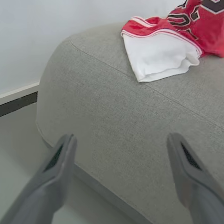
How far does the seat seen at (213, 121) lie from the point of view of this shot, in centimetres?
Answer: 31.7 centimetres or so.
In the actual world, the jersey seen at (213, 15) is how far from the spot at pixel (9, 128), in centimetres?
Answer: About 57.1 centimetres, straight-line.
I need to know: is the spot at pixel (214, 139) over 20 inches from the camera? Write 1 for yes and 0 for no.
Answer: 0
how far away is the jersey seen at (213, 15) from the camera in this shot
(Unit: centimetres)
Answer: Maybe 38.4 centimetres.
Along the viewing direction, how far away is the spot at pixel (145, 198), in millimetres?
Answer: About 387 millimetres.
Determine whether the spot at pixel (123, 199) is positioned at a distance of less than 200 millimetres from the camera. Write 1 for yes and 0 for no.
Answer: 0
